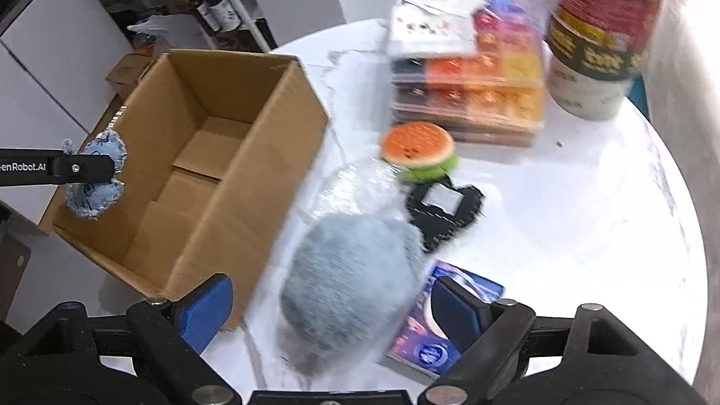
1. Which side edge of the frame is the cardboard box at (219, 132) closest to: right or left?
left
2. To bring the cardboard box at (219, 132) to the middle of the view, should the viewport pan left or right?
left
